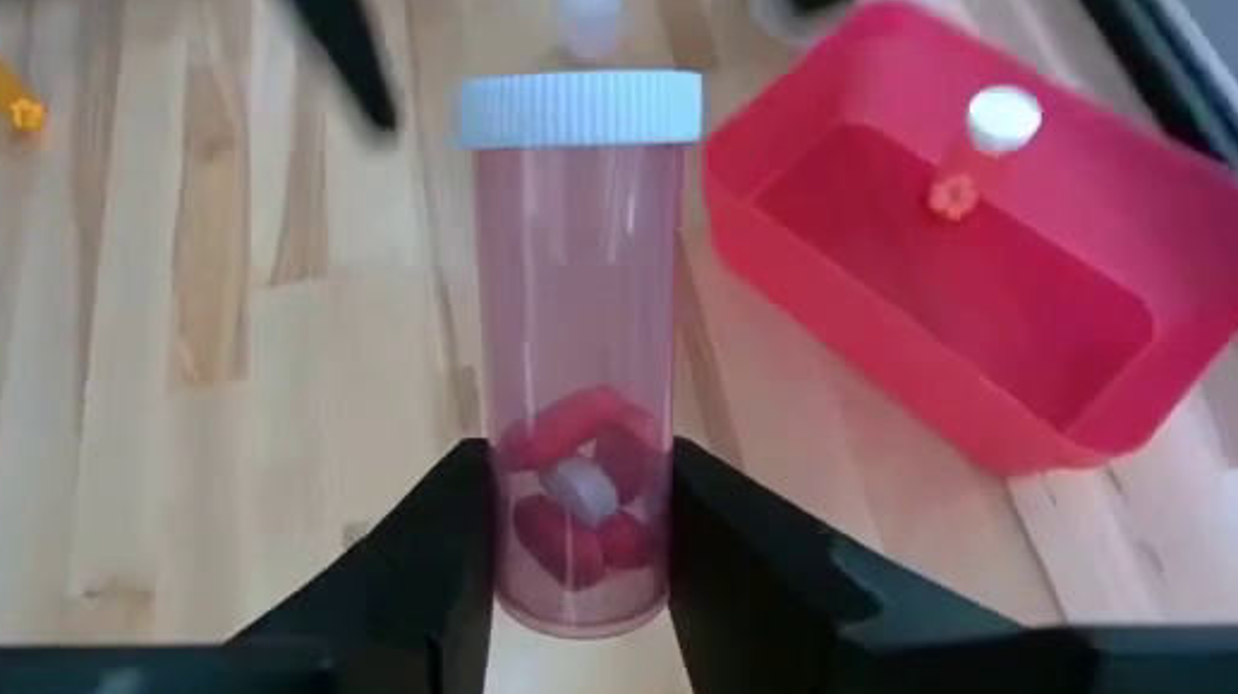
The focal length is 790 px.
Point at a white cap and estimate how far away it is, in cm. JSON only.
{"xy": [1002, 111], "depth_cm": 30.6}
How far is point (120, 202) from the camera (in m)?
0.44
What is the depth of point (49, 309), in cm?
41.7
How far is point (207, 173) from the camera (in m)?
0.44
